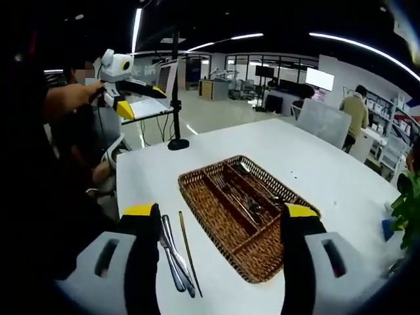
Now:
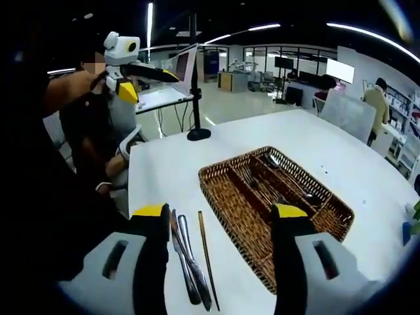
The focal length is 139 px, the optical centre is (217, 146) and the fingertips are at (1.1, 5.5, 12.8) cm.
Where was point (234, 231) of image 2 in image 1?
[209, 227]
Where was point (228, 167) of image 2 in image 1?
[203, 174]
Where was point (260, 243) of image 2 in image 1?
[232, 237]
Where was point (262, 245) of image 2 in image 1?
[234, 239]
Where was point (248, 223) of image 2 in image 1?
[221, 221]
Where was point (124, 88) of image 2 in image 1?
[121, 106]
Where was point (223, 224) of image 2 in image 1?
[199, 221]
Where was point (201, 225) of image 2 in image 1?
[182, 222]
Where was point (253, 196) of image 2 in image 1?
[225, 199]
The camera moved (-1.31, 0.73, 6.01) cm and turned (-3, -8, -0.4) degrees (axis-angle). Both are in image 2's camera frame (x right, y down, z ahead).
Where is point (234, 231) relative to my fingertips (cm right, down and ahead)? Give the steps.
Same point in image 1: (209, 227)
Lens distortion: too large to triangulate
Depth: about 21.6 cm
Right of the camera: about 3.1 cm
Down from the camera: about 15.6 cm
From the fingertips = (right, down, depth) - fingertips = (3.1, 15.6, 21.6) - (1.1, 5.5, 12.8) = (2.0, 10.1, 8.8) cm
Is that point where the fingertips would close? no
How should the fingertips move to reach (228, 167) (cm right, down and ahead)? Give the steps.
Same point in image 1: (203, 174)
Lens distortion: small
Without the rotation = (203, 174) rotated by (3, 8, 0.4) degrees = (222, 166)
Parallax in x = 222 - 228 = -6 px, too small to triangulate
Depth: about 36.9 cm
Right of the camera: about 2.9 cm
Down from the camera: about 5.8 cm
From the fingertips = (right, down, depth) - fingertips = (2.9, 5.8, 36.9) - (1.1, 5.5, 12.8) = (1.8, 0.3, 24.1) cm
Is that point where the fingertips would close? no
